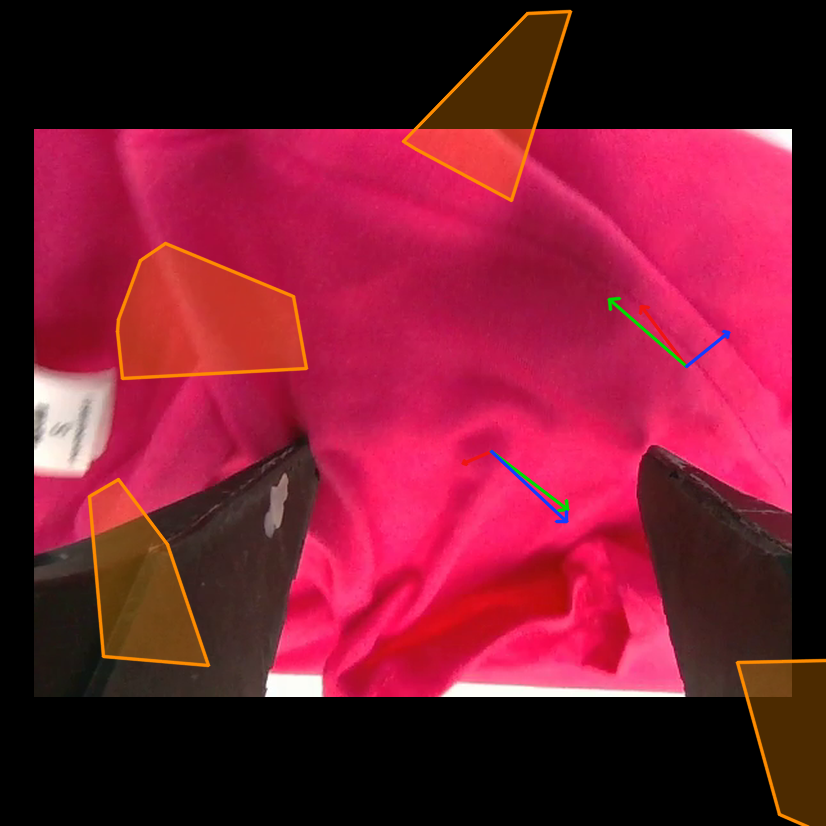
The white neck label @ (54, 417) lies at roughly 113 mm from the camera.
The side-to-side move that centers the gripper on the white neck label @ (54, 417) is 86 mm left.
